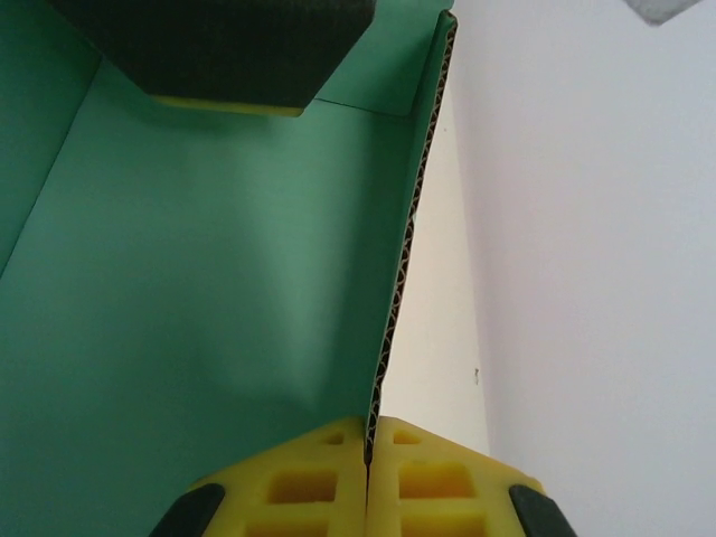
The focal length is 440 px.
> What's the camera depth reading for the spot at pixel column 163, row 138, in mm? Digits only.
144
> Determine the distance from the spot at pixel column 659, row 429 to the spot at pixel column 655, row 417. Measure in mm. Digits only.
13
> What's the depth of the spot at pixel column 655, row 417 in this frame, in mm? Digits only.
463
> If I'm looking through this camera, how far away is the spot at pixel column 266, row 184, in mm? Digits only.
144
